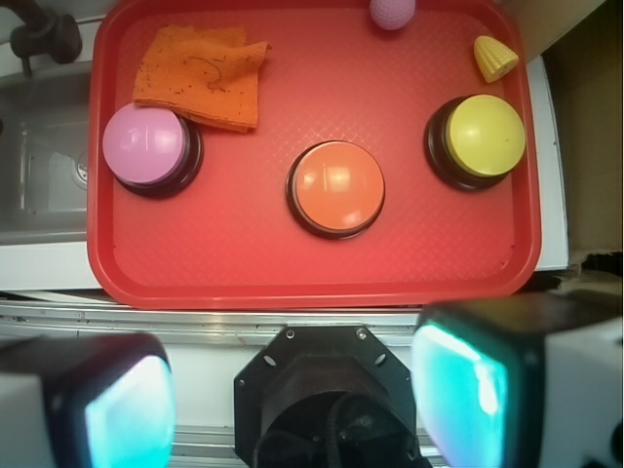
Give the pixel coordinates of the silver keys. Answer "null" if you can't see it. null
Please verify whether the lens is less than 500 millimetres from the red tray at pixel column 292, row 273. Yes or no? Answer "null" if you can't see it. yes
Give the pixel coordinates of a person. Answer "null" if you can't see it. null
Find the depth of the metal sink. Answer "null" if you can't see it. 341 millimetres
Find the orange button and give the pixel. Answer "null" if you can't see it. column 335, row 188
